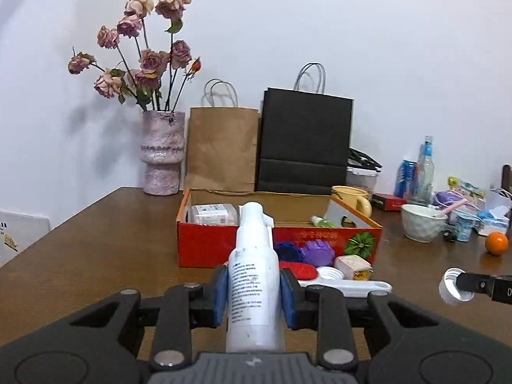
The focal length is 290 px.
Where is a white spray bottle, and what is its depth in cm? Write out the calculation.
Pixel: (255, 281)
Opposite edges: (228, 277), (279, 277)
Size in the image = 279 − 228 = 51 px
True size ≈ 2.5 cm
Depth = focal length × true size / size in the image = 290 × 2.5 / 51 = 14.2 cm
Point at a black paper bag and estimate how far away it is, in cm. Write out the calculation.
Pixel: (305, 138)
Opposite edges: (258, 138), (349, 145)
Size in the image = √((349 − 258)² + (145 − 138)²) = 91 px
True size ≈ 25.9 cm
Depth = focal length × true size / size in the image = 290 × 25.9 / 91 = 82.5 cm
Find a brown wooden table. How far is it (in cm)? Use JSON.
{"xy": [82, 238], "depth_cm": 46.2}
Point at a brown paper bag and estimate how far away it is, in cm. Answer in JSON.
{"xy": [222, 149], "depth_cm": 81.6}
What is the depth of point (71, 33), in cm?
73.8
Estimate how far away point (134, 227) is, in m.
0.547
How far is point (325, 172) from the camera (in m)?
0.798
